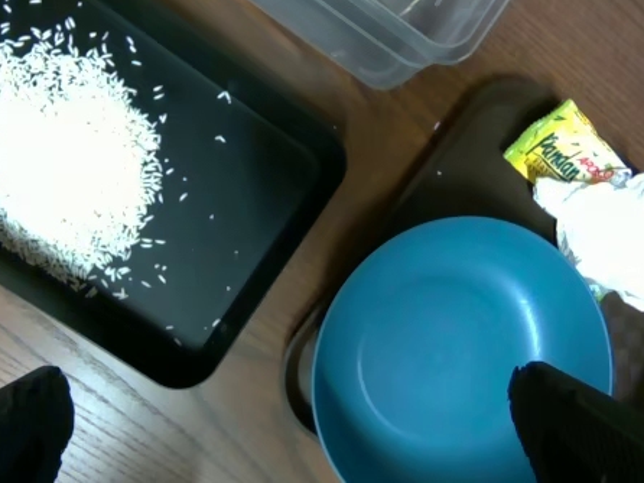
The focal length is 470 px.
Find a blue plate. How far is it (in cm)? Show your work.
Position in the image: (465, 302)
Opposite edges: (316, 349), (610, 349)
Apparent size = 610 - 316 = 294 px
Physical size ≈ 19.6 cm
Distance = focal length × physical size / apparent size = 470 × 19.6 / 294 = 31.3 cm
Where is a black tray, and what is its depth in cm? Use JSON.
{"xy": [260, 180], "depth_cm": 32.5}
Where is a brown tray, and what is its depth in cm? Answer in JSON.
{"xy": [465, 184], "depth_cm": 34.6}
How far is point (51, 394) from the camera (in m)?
0.091
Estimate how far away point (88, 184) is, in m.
0.308
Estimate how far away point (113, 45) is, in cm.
31.3
